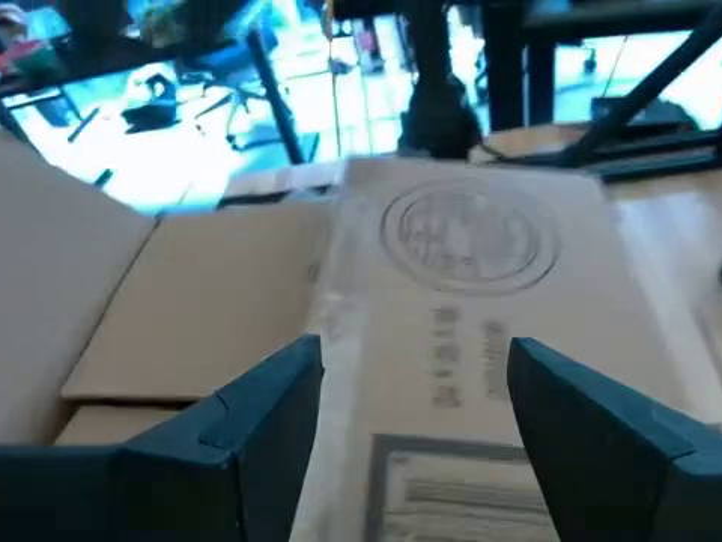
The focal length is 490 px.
(1) whether point [113, 29] is farther from the viewer than point [98, 119]
(Y/N)
Solution: N
(2) Estimate depth: point [80, 27].
Solution: Measured from the camera, point [80, 27] is 2.10 m away.
(3) Please give distance of point [80, 27] from point [113, 29].
Solution: The 3D distance between point [80, 27] and point [113, 29] comes to 0.16 m.
(4) Given point [142, 131] and point [155, 178], return the one closer to the camera.
Solution: The nearer to the camera, of point [142, 131] and point [155, 178], is point [155, 178].
(5) Judging from the image, how far is point [98, 119] from point [155, 178]?
Solution: The segment joining point [98, 119] and point [155, 178] has a length of 1.12 m.
